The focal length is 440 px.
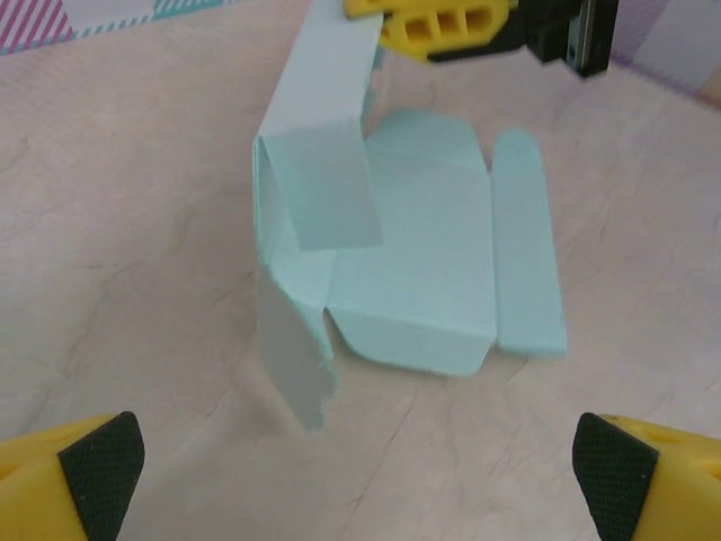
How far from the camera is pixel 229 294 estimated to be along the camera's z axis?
25.4cm

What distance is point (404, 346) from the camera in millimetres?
242

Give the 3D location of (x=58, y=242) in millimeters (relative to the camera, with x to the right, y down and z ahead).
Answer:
(-176, -17, 261)

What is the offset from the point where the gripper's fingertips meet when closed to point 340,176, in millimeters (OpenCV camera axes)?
(-5, -67, 55)

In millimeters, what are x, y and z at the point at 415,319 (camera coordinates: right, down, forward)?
(34, 27, 248)

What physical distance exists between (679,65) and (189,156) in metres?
0.60

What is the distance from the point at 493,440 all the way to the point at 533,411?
0.03 m

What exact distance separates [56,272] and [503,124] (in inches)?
14.71

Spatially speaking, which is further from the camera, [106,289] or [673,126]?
[673,126]

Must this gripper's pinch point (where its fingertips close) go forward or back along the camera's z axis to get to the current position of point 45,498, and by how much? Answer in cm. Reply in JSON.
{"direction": "back", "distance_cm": 2.7}

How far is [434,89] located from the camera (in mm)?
434

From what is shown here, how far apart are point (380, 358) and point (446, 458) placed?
0.06 meters

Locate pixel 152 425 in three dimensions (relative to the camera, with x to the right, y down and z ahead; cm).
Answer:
(-9.4, 7.1, 20.4)

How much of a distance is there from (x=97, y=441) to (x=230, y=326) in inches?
6.46

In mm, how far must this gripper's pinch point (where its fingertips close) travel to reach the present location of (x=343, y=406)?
134

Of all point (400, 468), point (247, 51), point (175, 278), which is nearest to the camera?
point (400, 468)

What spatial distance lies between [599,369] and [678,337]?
6.9cm

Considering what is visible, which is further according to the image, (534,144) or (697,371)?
(534,144)

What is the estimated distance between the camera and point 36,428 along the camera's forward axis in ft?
0.65

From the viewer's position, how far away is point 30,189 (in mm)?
284

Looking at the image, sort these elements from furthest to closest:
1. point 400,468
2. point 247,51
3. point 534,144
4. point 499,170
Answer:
point 247,51 → point 534,144 → point 499,170 → point 400,468

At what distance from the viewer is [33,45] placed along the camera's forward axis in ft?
1.34

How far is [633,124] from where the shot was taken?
0.45 metres

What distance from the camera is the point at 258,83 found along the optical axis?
1.305 feet

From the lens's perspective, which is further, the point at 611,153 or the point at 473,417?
the point at 611,153

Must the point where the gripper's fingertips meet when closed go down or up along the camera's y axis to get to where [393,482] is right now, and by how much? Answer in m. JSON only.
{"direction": "down", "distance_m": 0.062}

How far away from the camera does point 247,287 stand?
0.26 metres
